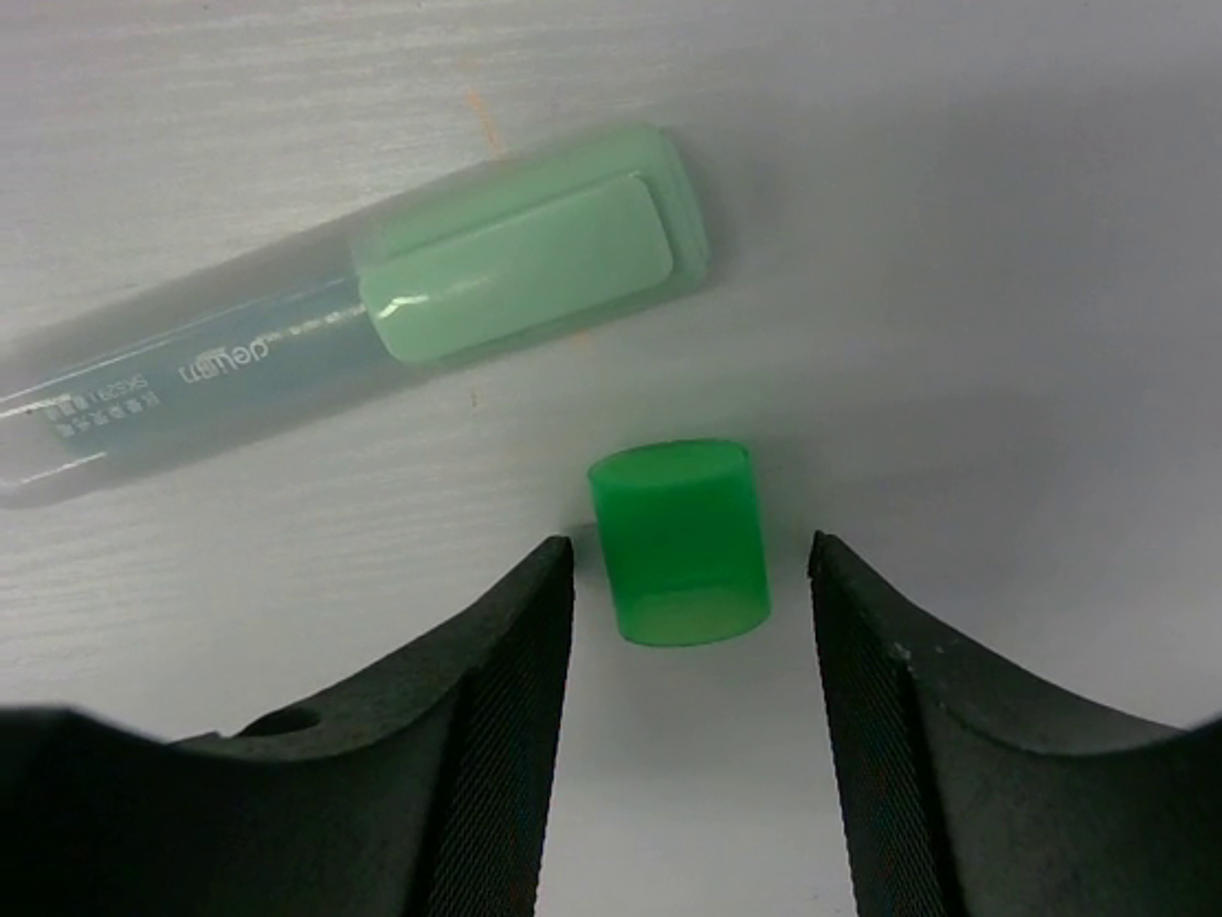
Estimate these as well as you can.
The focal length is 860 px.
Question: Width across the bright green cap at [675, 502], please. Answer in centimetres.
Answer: 2.5 cm

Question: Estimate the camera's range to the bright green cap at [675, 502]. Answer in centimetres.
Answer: 13.1 cm

